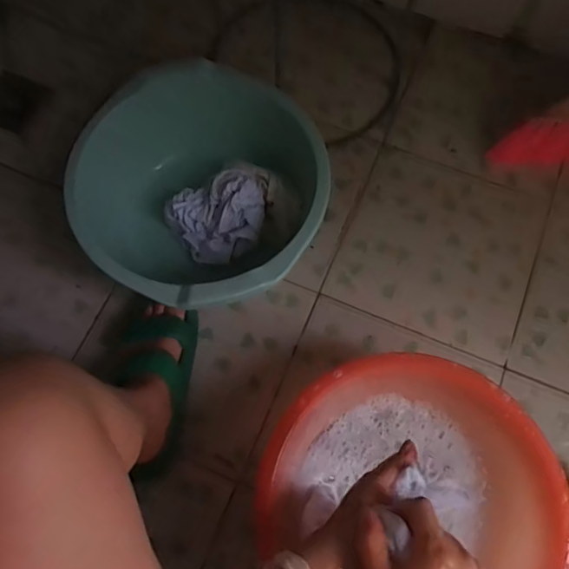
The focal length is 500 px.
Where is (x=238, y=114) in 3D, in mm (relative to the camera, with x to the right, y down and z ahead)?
(-80, -293, 860)

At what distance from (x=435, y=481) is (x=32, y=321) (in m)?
0.675

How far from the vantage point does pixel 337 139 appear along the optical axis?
2.935ft

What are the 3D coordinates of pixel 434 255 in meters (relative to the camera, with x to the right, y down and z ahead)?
(0.245, -0.047, 0.810)

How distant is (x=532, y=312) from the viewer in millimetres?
776

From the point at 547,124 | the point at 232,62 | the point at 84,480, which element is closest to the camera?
the point at 84,480

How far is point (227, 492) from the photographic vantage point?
2.262ft

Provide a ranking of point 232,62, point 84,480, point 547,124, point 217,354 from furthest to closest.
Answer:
point 232,62, point 547,124, point 217,354, point 84,480

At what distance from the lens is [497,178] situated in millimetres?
868

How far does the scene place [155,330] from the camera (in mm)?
734

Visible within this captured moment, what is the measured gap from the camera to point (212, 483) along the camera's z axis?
691 mm

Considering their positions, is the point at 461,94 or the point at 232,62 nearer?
the point at 461,94

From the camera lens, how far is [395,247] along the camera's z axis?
816 mm

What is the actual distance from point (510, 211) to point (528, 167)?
96mm

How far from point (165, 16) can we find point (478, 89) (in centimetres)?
63.7

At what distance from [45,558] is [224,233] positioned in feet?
1.754

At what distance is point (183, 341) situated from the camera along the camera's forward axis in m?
0.736

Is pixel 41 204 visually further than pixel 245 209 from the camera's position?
Yes

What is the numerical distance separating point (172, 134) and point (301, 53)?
0.318 metres

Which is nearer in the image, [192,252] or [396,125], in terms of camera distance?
[192,252]

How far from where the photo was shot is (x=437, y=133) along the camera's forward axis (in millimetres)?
897

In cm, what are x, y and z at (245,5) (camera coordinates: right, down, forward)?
(-7.6, -54.8, 97.9)

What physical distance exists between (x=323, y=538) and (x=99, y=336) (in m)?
0.494
